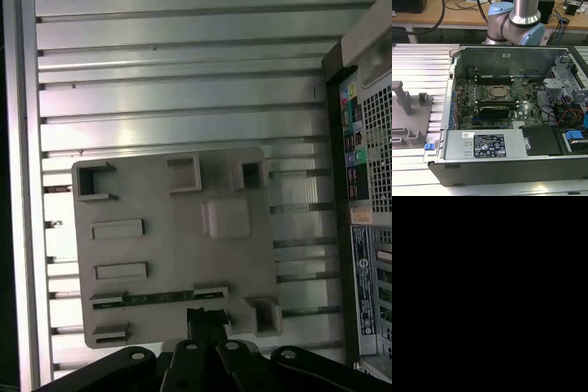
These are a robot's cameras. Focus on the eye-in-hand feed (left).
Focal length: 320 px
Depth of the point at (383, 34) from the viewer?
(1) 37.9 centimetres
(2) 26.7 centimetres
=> (2) 26.7 centimetres
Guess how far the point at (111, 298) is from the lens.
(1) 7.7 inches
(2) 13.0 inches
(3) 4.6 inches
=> (2) 13.0 inches
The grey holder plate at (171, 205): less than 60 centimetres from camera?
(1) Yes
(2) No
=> (1) Yes
